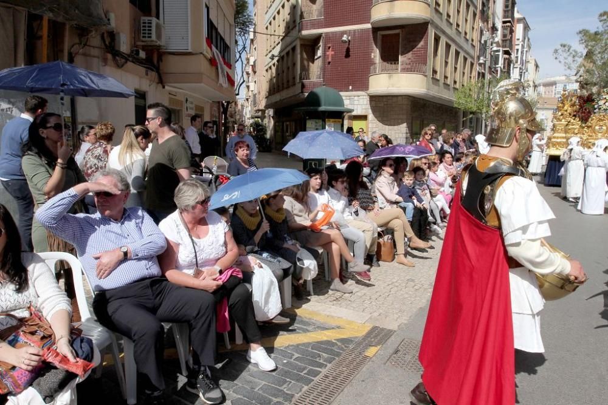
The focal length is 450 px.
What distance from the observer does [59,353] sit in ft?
7.93

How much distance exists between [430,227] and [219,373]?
19.0ft

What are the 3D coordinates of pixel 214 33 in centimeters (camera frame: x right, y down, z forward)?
(-335, -637, 1703)

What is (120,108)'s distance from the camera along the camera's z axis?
10.2 metres

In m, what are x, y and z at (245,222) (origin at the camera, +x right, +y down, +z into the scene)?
(-0.56, 0.19, 4.38)

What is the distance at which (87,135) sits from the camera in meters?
6.11

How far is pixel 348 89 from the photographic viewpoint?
25094mm

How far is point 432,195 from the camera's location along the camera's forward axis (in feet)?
29.9

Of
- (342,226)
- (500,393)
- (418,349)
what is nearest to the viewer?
(500,393)

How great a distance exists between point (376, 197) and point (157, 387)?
16.1 ft

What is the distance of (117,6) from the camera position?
9.84 m

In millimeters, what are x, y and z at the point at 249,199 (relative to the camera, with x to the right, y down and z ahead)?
(-460, -26, 3820)

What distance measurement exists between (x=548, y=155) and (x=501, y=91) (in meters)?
14.8

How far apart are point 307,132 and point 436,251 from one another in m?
2.98

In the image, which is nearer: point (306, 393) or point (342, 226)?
point (306, 393)

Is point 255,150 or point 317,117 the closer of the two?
point 255,150

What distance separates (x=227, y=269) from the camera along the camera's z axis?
12.0 feet

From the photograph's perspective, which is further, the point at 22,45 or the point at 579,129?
the point at 579,129

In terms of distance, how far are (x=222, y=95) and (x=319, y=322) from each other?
14912mm

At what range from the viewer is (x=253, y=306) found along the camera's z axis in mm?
3729

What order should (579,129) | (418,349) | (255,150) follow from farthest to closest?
(579,129) > (255,150) > (418,349)

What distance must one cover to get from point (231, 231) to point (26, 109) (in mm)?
2517

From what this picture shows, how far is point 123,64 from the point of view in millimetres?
10156
